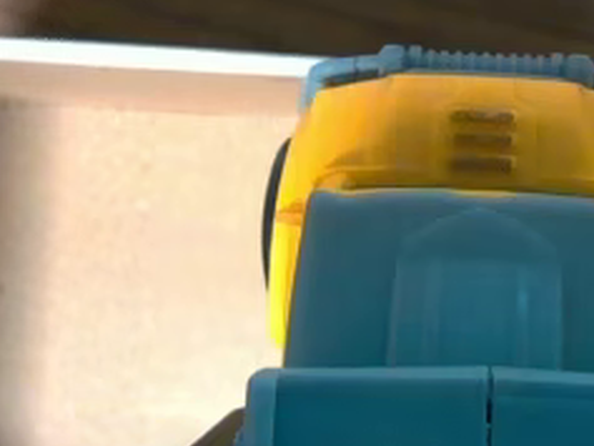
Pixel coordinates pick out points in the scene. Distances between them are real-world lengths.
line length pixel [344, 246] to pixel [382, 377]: 1.4cm
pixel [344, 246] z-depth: 7.9cm
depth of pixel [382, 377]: 7.1cm
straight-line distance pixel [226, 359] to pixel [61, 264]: 6.0cm
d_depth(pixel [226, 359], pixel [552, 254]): 19.0cm
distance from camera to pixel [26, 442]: 28.0cm
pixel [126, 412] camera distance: 27.3cm
